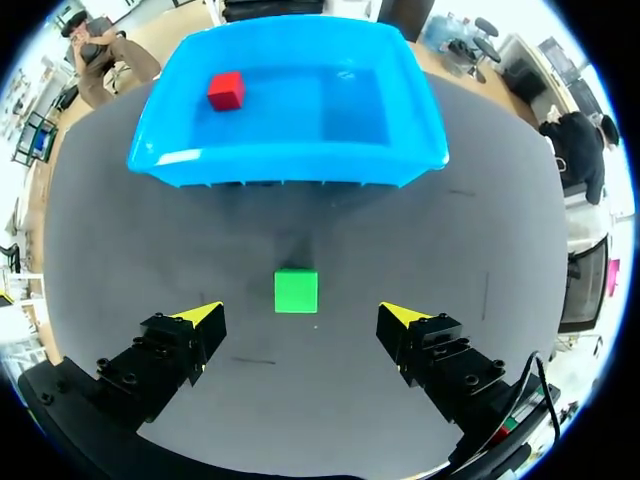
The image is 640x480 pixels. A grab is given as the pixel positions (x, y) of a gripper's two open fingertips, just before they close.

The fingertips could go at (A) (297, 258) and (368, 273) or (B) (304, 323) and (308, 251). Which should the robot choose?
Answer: B

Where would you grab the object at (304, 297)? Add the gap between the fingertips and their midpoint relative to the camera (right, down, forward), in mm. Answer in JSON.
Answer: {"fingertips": [[266, 287], [329, 287]], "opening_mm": 50, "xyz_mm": [-9, 43, 164]}

